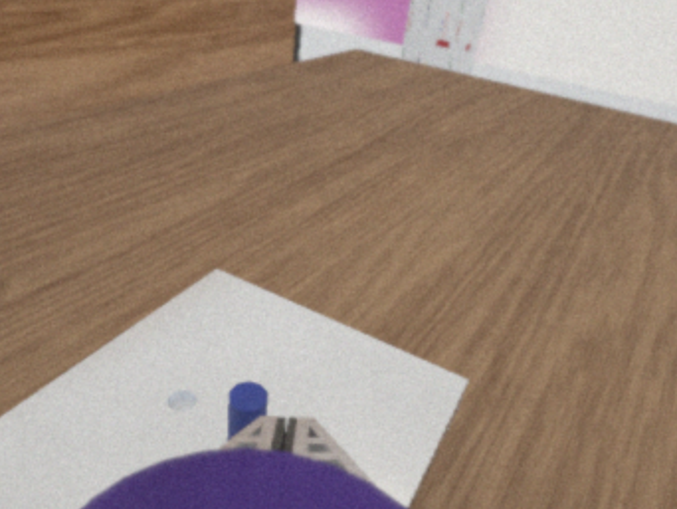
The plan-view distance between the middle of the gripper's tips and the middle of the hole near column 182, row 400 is 7 cm.
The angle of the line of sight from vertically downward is 59°.
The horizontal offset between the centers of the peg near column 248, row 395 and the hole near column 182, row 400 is 3 cm.
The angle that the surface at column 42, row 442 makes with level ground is 0°.
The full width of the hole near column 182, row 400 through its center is 1 cm.
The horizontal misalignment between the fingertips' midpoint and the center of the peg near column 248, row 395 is 4 cm.
